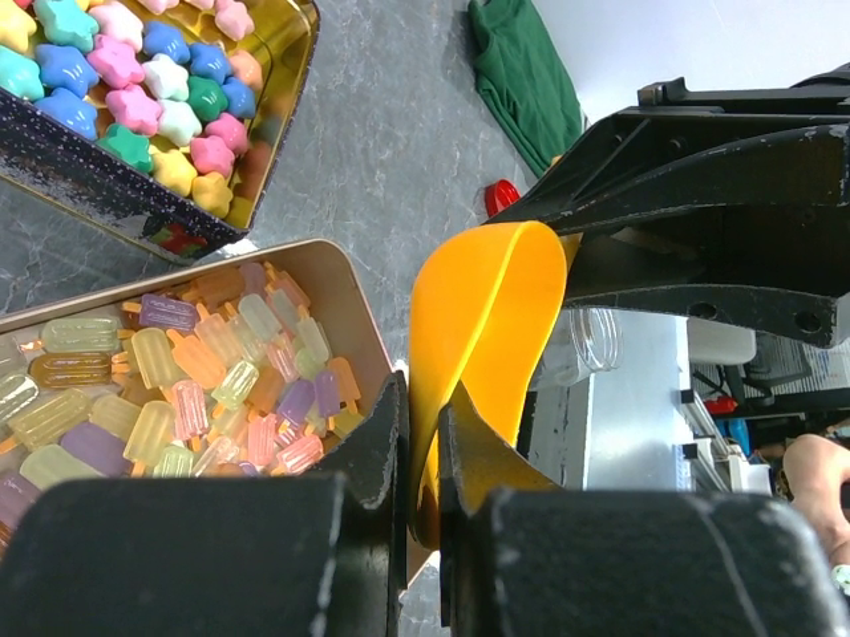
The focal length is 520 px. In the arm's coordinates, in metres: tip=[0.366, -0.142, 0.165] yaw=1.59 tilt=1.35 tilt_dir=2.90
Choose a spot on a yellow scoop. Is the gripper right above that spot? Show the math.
Yellow scoop: at (488, 292)
Spot straight below the gripper: (191, 433)
Offset right in the picture ~ -0.004 m
Offset up in the picture ~ 0.020 m
Picture right, in the arm's axes = (cos(yaw), sin(yaw)) = (cos(1.59), sin(1.59)) = (-0.019, 1.000)
Picture up, in the arm's axes = (-sin(yaw), cos(yaw)) = (-1.000, -0.019)
Move = offset right * picture right + offset up * picture up = -0.004 * (-0.019, 1.000) + 0.020 * (-1.000, -0.019) = (-0.020, -0.004) m
Goal = tip + move = (0.366, -0.142) + (-0.020, -0.004) = (0.346, -0.146) m
Distance to move = sqrt((-0.020)**2 + (-0.004)**2) = 0.02040 m
Lined up (within 0.02 m)? 0.02040 >= 0.02, so no
